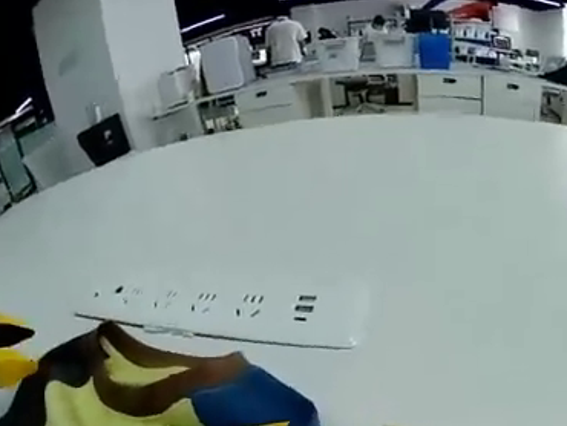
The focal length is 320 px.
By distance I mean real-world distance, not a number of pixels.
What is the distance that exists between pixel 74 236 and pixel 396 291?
53.1 cm

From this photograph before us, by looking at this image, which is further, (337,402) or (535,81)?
(535,81)

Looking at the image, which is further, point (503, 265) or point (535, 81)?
point (535, 81)

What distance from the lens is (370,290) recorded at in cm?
22.3

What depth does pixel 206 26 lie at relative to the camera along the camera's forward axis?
543.7 cm

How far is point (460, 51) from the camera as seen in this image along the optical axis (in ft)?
14.300

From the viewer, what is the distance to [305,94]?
7.223 ft

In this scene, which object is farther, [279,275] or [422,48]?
[422,48]

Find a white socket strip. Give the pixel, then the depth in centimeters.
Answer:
[232, 308], 23.9 centimeters

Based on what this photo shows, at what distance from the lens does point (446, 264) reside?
22.7 cm

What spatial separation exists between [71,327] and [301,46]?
164.33 inches

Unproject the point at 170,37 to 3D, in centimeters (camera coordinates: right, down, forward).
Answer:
(-111.6, -172.6, 266.2)

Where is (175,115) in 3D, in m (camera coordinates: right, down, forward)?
(-0.993, -0.915, 2.759)

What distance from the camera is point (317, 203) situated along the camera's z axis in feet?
1.184

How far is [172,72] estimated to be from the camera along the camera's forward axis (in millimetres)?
2137

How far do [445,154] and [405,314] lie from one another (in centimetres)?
32.1

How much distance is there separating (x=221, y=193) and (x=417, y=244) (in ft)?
0.926

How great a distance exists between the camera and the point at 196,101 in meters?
2.163
